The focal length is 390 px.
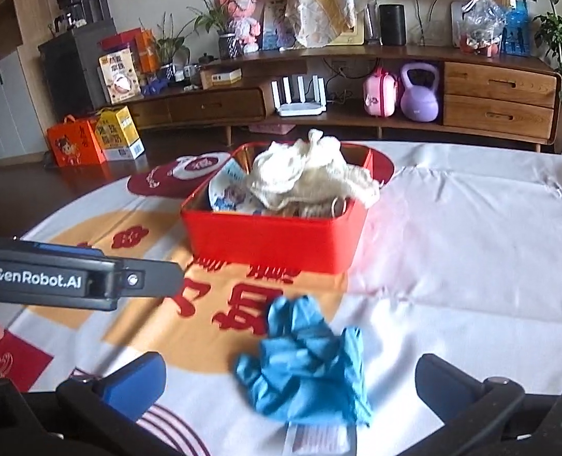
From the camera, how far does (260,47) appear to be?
1900mm

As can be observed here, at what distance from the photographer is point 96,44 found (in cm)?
204.6

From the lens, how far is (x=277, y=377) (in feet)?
0.87

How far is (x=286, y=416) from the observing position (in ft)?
0.78

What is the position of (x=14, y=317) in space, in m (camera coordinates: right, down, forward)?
(-0.330, 0.100, 0.382)

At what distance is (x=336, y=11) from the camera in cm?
160.8

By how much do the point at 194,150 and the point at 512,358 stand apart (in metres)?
1.99

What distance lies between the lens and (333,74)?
1.89m

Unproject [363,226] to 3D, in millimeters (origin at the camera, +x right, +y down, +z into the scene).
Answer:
(92, -2, 426)

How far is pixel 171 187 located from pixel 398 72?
1350 mm

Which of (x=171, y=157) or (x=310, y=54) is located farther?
(x=171, y=157)

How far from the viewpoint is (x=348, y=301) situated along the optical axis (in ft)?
1.06

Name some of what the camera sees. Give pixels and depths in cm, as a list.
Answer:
- red tin (272,238): 36.7 cm
- white cloth (301,173): 37.4 cm
- worktop (508,276): 32.5 cm

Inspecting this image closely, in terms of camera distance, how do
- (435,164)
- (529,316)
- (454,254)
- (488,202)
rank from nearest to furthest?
1. (529,316)
2. (454,254)
3. (488,202)
4. (435,164)

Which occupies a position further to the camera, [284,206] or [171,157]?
[171,157]

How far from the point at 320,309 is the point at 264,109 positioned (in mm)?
1616

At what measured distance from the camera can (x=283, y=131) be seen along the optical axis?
6.600 feet

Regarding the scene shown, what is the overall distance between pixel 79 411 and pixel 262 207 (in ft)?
1.27
